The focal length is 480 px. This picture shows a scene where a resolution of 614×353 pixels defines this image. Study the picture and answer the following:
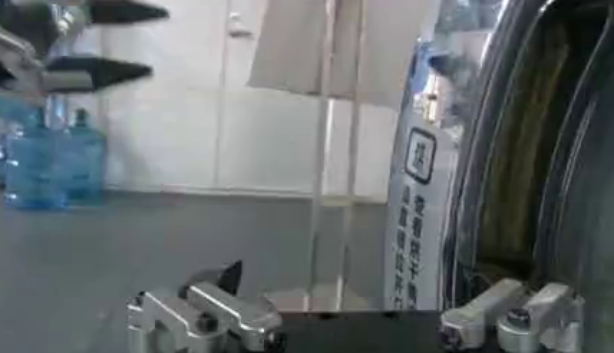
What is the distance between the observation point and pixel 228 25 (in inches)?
132.69

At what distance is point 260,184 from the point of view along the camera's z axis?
11.306 ft

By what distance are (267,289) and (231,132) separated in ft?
6.086

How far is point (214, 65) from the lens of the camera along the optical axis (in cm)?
336.8

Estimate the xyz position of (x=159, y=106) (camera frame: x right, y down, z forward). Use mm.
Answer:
(-1029, -490, 3362)

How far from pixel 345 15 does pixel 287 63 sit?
0.761 feet

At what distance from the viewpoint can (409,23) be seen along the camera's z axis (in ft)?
5.001

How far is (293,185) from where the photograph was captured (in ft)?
11.395

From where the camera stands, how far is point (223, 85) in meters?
3.380

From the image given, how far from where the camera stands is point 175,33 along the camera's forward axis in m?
3.335

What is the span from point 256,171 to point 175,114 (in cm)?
69.2

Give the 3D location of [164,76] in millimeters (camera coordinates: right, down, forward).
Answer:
(-998, -701, 3348)

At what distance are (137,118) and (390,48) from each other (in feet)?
7.680

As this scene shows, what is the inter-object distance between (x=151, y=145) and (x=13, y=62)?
125.67 inches

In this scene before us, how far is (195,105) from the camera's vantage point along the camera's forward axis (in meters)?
3.374

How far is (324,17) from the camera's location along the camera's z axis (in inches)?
55.80

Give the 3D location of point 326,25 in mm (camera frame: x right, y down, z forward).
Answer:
(58, -449, 1392)
